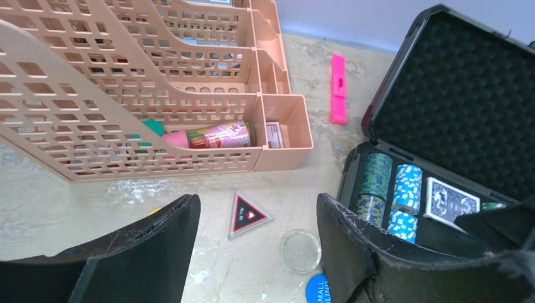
Prompt: Give the horizontal offset in the image from the fingertips to the case at pixel x=448, y=120. (in mm) A rough figure will do. Reply in plain English.
Response: Maybe 295 millimeters right.

Prompt: Give the horizontal offset in the image from the fingertips to the triangular marker. (in mm) A rough figure will do. Reply in plain English.
Response: Maybe 23 millimeters left.

Prompt: From the fingertips, how far forward (along the gripper axis) is the case at pixel x=448, y=120? (in mm) A rough figure will do. Reply in plain English.
Response: 252 millimeters.

Prompt: So how far away from us is the triangular marker in this picture? (in mm) A rough figure will do. Reply in plain English.
Response: About 386 millimeters.

